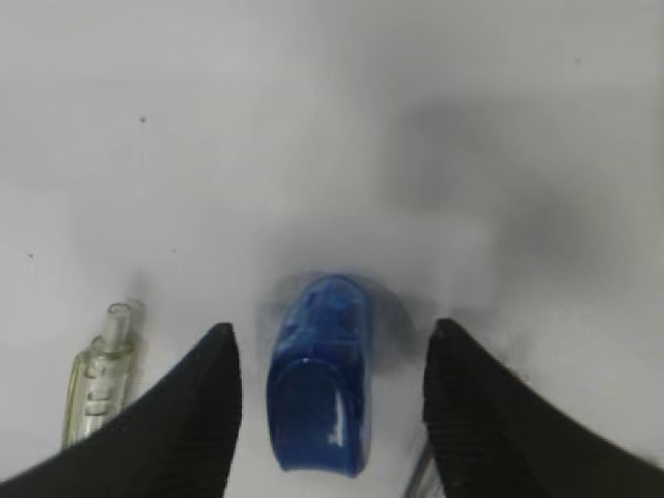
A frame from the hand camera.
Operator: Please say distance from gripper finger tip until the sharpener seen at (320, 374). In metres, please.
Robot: 0.027 metres.
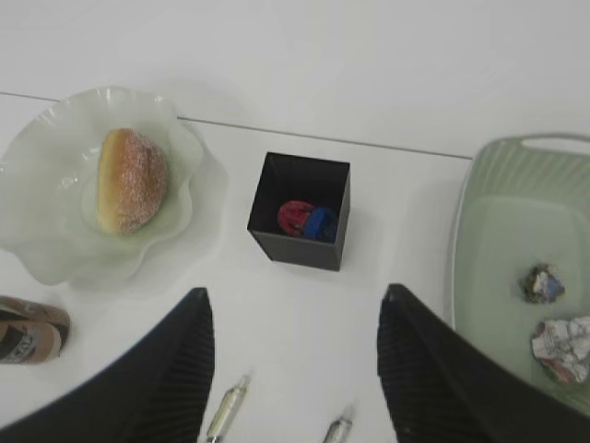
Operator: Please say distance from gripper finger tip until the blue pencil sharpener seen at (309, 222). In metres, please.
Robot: 0.302 metres.
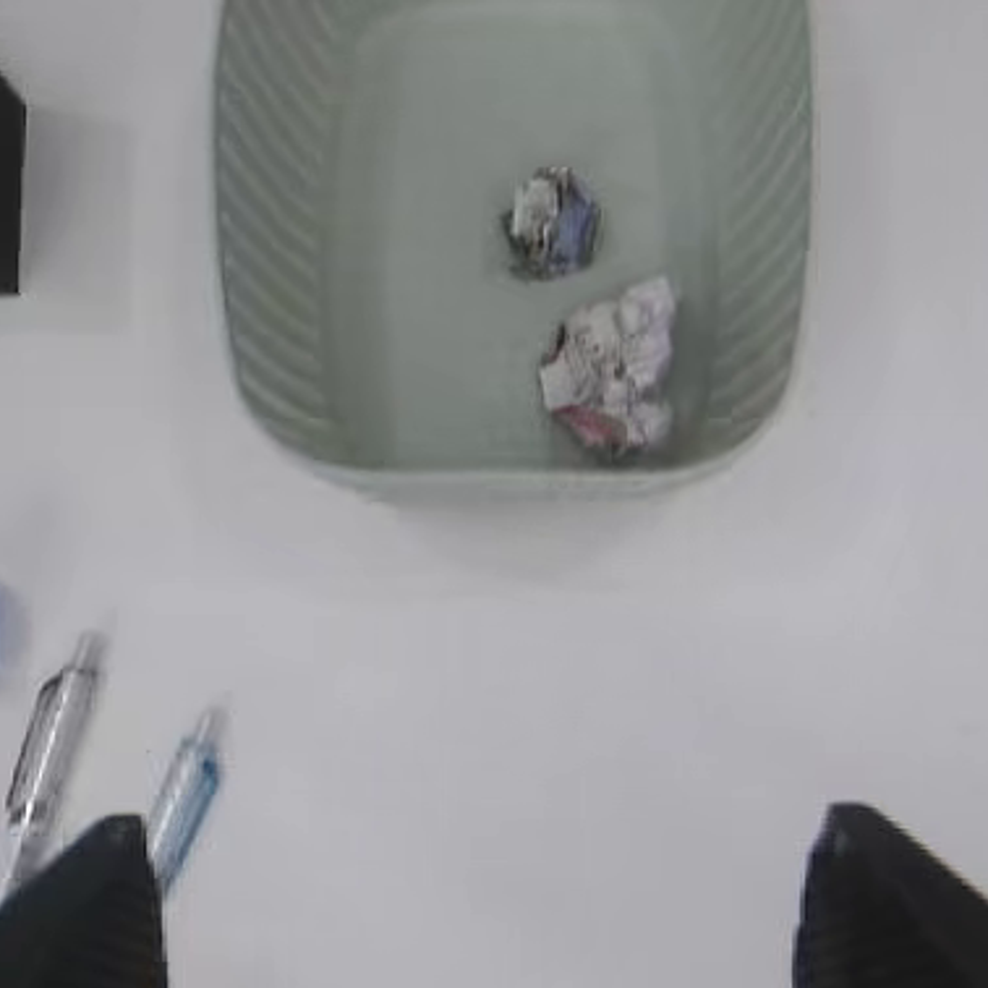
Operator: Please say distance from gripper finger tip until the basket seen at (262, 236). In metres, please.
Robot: 0.290 metres.
